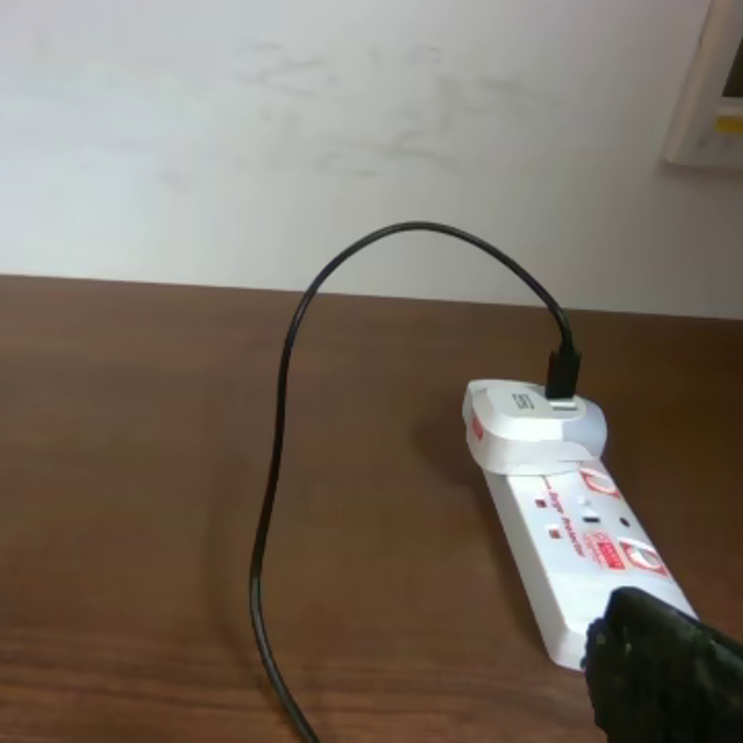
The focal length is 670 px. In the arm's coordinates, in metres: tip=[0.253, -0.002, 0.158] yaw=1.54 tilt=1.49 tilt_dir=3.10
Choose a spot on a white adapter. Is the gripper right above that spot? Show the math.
White adapter: at (580, 543)
Going straight down, the gripper lands: below the picture
Error right in the picture ~ 0.149 m
Error up in the picture ~ 0.173 m
Picture right, in the arm's axes = (cos(yaw), sin(yaw)) = (cos(1.54), sin(1.54)) = (0.031, 1.000)
Picture up, in the arm's axes = (-sin(yaw), cos(yaw)) = (-1.000, 0.031)
Move = error right * picture right + error up * picture up = 0.149 * (0.031, 1.000) + 0.173 * (-1.000, 0.031) = (-0.168, 0.154) m
New position = tip + move = (0.253, -0.002) + (-0.168, 0.154) = (0.085, 0.152) m
Distance to move = sqrt((-0.168)**2 + 0.154**2) = 0.228 m
Lined up (within 0.02 m)? 0.228 >= 0.02, so no
